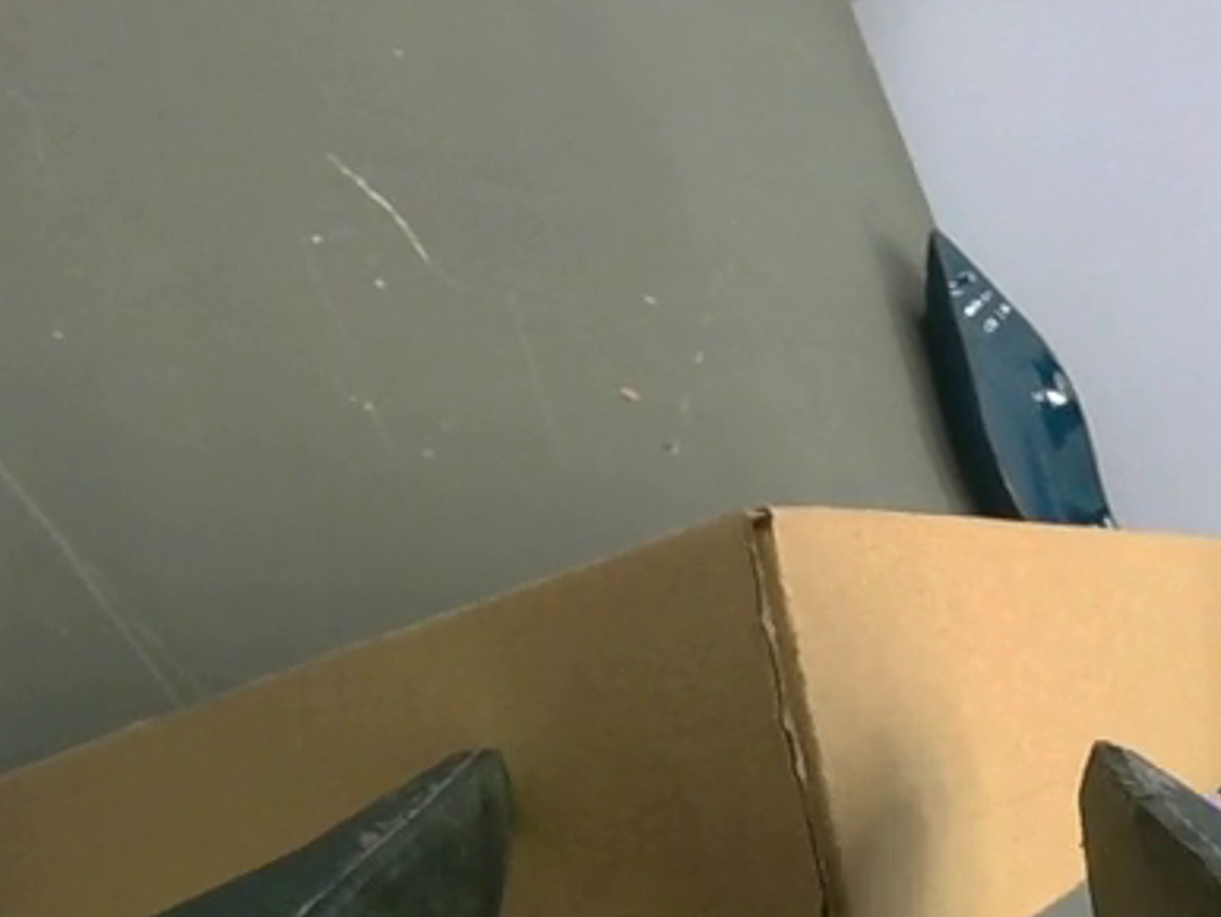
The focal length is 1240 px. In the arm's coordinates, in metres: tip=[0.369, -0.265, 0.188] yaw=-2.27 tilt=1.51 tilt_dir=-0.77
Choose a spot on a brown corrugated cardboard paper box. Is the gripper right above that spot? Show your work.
Brown corrugated cardboard paper box: at (798, 735)
Going straight down, the gripper lands at: (789, 777)
Gap right in the image ≈ -0.009 m
Gap up in the image ≈ -0.001 m
Image right, in the arm's axes = (cos(yaw), sin(yaw)) = (cos(-2.27), sin(-2.27)) = (-0.644, -0.765)
Image up, in the arm's axes = (-sin(yaw), cos(yaw)) = (0.765, -0.644)
Move = gap right × image right + gap up × image up = -0.009 × (-0.644, -0.765) + (-0.001) × (0.765, -0.644) = (0.005, 0.008) m
Target = tip + move = (0.369, -0.265) + (0.005, 0.008) = (0.374, -0.257) m
Length of the move = √(0.005² + 0.008²) = 0.009 m
Lined up (within 0.02 m)? 0.009 < 0.02, so yes
